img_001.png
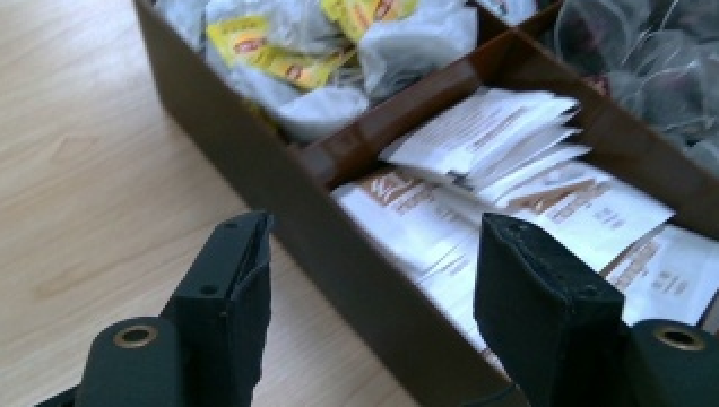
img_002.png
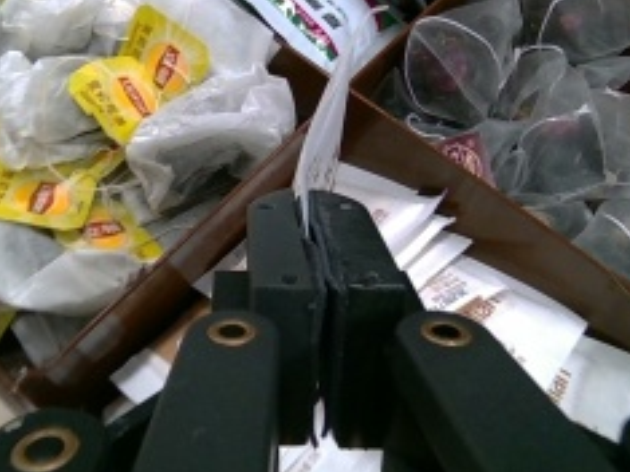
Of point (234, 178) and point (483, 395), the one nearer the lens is point (483, 395).
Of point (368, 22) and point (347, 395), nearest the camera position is point (347, 395).
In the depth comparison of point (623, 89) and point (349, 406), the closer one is point (349, 406).
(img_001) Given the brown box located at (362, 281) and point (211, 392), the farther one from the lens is the brown box located at (362, 281).
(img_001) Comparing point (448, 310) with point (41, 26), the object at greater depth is point (41, 26).
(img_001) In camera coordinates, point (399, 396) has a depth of 17.6 cm.
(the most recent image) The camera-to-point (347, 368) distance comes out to 8.3 cm.
